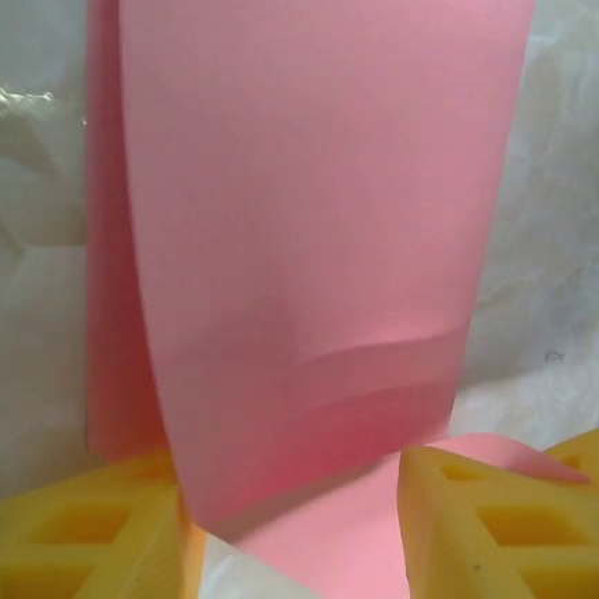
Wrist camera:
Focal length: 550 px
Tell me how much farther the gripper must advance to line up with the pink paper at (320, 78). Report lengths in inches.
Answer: About 1.1 in along the axis.
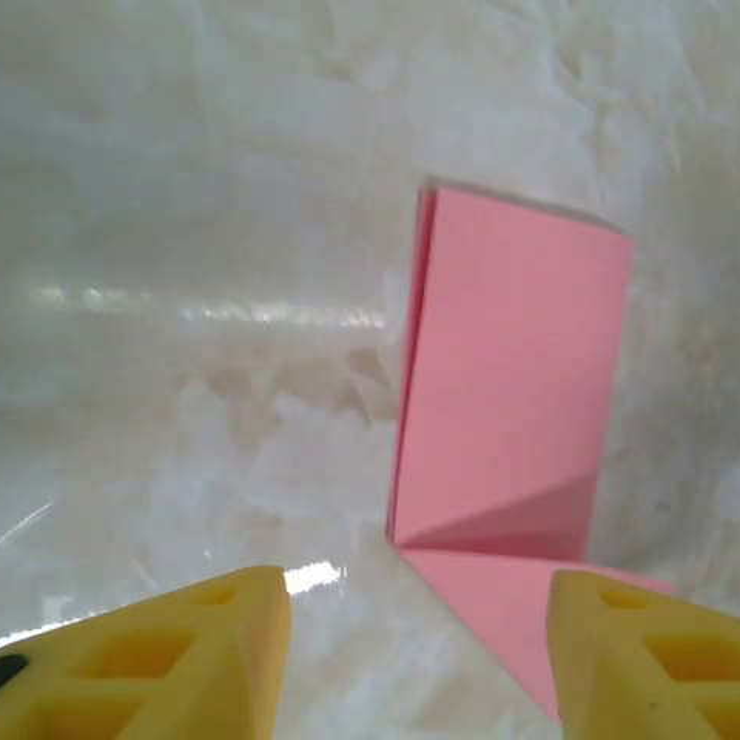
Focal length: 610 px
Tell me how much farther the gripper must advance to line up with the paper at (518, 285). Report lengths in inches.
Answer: About 4.5 in along the axis.
